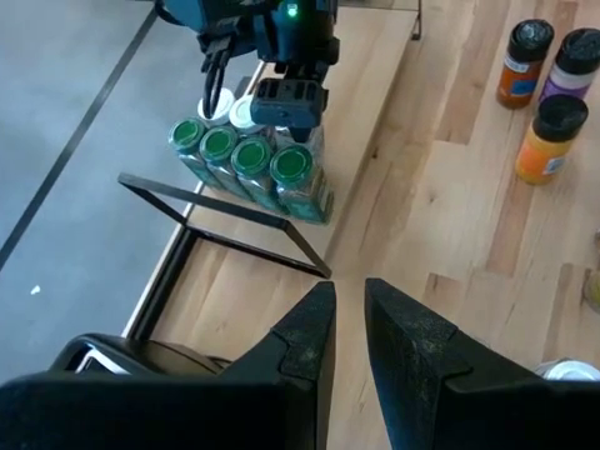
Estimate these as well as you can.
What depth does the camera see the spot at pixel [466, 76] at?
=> approximately 565 millimeters
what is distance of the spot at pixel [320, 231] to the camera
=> approximately 487 millimeters
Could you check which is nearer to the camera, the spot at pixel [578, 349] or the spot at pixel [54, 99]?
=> the spot at pixel [578, 349]
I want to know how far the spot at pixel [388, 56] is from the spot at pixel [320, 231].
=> approximately 272 millimeters
